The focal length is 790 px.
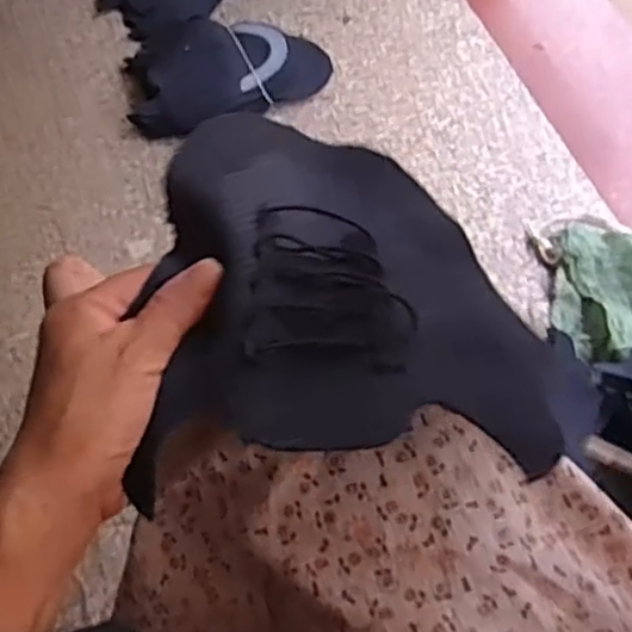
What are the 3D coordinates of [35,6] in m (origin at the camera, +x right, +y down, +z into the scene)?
(-0.515, -0.568, 1.356)

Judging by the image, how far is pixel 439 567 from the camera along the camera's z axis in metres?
0.343

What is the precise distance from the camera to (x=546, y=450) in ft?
0.997

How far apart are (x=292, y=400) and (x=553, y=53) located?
3.833 ft

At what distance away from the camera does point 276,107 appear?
1178 millimetres

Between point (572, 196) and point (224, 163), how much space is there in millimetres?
825

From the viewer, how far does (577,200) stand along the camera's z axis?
1.111m

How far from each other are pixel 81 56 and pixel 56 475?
3.766 ft

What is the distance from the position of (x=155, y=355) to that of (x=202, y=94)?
89.1 cm

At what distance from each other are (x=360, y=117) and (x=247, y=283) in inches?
35.43

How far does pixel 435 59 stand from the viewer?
4.165 feet

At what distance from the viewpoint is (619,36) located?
129.0cm

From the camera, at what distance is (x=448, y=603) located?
1.114ft

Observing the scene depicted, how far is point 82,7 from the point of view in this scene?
1.344m

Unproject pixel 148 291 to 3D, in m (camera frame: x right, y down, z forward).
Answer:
(-0.076, -0.012, 0.348)

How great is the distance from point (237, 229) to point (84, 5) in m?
1.180

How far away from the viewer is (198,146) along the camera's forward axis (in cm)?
40.6

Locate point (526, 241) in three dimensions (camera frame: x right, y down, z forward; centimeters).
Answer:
(27.0, -10.3, 107.1)
